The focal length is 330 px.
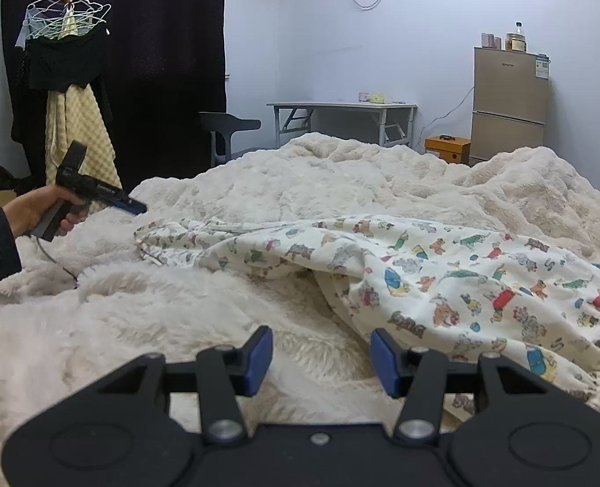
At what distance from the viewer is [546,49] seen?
1170 millimetres

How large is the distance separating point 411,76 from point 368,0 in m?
0.694

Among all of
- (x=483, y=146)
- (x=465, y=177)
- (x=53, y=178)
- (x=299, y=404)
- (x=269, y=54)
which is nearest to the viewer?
(x=299, y=404)

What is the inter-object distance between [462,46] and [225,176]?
1.629m

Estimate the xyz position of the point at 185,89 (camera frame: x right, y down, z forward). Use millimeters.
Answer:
(-794, -1061, 1979)

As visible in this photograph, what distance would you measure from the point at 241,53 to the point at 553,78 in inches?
86.08

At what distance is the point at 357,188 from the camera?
82.3cm

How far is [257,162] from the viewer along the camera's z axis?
1195 millimetres

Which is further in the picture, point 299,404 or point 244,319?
point 244,319

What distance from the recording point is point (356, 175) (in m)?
0.931

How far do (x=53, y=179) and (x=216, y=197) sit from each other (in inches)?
36.47

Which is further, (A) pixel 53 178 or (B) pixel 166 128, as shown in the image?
(B) pixel 166 128

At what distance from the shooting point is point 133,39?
1.581 meters

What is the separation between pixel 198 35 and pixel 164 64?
1.162ft

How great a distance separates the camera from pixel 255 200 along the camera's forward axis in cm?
81.9

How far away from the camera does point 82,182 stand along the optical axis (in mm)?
450

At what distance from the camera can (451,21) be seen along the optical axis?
1511mm

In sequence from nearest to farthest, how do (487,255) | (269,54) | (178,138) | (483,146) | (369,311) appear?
(369,311) < (487,255) < (483,146) < (178,138) < (269,54)

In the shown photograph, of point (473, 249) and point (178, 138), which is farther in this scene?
point (178, 138)

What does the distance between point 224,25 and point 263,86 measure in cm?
63.6

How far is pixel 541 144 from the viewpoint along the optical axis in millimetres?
1144

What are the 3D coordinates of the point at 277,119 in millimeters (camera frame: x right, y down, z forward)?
(-176, -915, 2307)

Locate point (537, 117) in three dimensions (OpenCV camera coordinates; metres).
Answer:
(1.055, -0.589, 1.114)
